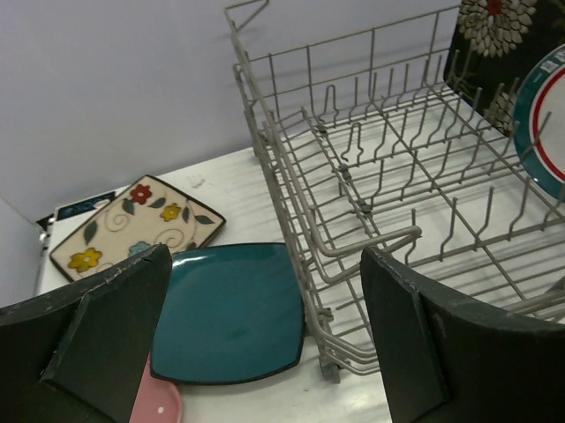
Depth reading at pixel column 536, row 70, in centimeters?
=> roughly 42.7 cm
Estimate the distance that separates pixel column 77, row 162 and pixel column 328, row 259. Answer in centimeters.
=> roughly 44.7 cm
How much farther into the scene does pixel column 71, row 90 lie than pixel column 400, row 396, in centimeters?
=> roughly 39.6 cm
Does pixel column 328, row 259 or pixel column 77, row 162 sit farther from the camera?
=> pixel column 77, row 162
